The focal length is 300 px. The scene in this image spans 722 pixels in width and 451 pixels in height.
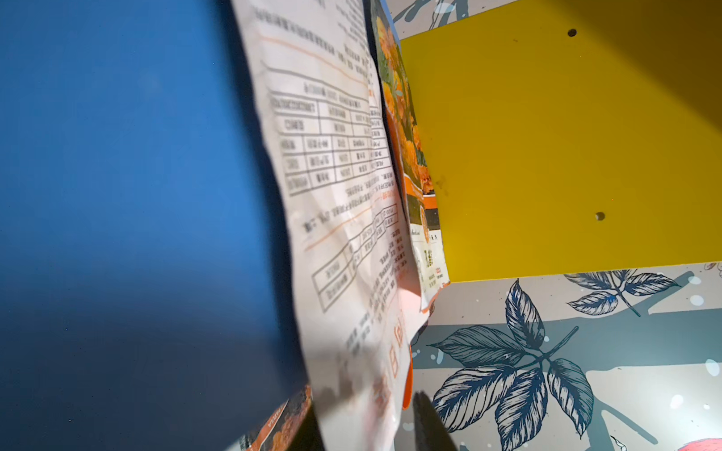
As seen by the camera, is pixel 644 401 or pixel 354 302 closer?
pixel 354 302

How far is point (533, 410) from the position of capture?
0.558 metres

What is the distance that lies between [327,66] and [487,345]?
2.089 ft

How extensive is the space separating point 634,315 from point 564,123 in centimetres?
50.0

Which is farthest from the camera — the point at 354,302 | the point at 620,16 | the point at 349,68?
the point at 620,16

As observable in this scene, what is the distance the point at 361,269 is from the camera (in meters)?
0.094

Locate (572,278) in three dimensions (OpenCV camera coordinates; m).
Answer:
(0.402, 0.095, 0.553)

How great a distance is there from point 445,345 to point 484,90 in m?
0.522

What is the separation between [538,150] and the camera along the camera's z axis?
0.224 m

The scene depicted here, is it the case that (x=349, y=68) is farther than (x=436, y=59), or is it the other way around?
(x=436, y=59)

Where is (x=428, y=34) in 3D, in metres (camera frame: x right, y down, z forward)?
(0.059, -0.153, 0.262)

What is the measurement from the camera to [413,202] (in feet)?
0.576

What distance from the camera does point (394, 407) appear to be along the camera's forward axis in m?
0.101

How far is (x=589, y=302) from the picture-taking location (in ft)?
1.773

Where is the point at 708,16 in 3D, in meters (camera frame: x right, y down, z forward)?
(0.227, -0.127, 0.192)

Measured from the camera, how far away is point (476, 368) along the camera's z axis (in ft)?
1.971

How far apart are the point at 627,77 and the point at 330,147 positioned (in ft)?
0.795

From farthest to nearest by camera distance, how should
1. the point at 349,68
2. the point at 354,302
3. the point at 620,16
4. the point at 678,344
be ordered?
the point at 678,344
the point at 620,16
the point at 349,68
the point at 354,302

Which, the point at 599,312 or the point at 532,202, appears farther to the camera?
the point at 599,312

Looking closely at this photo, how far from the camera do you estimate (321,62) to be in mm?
84

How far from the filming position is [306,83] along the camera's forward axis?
0.075 meters

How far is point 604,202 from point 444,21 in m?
0.395

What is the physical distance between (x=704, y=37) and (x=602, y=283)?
1.516 ft
